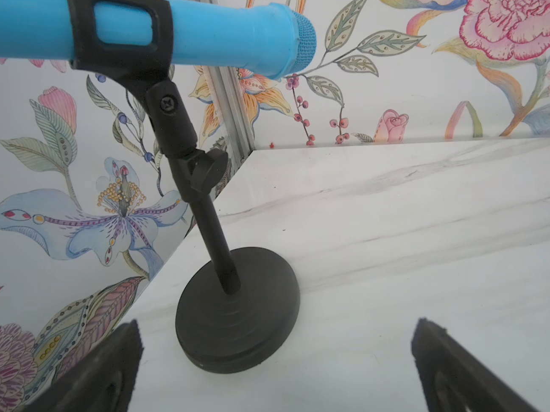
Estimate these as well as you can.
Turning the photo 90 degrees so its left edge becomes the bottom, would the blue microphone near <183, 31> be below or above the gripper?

below

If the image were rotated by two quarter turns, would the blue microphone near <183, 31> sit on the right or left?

right

